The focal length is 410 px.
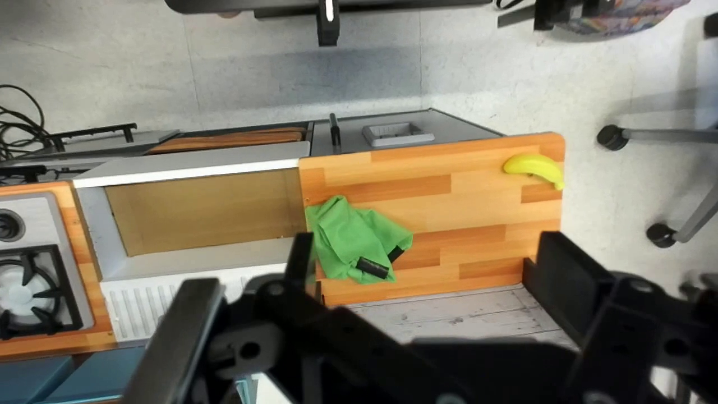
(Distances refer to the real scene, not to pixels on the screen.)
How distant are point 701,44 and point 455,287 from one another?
107.4 cm

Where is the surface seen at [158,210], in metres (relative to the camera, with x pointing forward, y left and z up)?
(0.695, 0.337, -0.015)

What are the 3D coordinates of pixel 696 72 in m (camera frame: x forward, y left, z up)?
(1.154, -0.948, 0.362)

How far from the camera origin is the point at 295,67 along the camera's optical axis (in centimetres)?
109.9

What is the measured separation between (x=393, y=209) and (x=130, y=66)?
87.4 centimetres

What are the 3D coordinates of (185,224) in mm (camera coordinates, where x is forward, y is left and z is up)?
(704, 294, -39)

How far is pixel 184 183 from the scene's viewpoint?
677 mm

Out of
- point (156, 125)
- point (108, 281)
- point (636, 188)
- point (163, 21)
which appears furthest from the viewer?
point (636, 188)

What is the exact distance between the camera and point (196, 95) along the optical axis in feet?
3.65

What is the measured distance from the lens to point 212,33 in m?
1.06

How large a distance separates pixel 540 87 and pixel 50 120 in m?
1.34

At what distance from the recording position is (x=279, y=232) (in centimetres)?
72.7

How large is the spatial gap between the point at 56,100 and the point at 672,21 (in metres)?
1.67

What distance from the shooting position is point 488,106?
1152 millimetres

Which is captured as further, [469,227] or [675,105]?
[675,105]

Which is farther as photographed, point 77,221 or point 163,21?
point 163,21

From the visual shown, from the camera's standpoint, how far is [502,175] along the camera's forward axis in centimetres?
61.9

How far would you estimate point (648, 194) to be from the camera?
1.26 metres

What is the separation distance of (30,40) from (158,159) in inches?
27.17

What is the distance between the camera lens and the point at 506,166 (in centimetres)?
60.8

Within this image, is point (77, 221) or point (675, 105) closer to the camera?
point (77, 221)

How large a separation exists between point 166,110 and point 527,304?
3.301ft

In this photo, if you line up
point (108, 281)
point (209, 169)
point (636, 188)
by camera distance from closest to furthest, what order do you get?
point (209, 169) → point (108, 281) → point (636, 188)
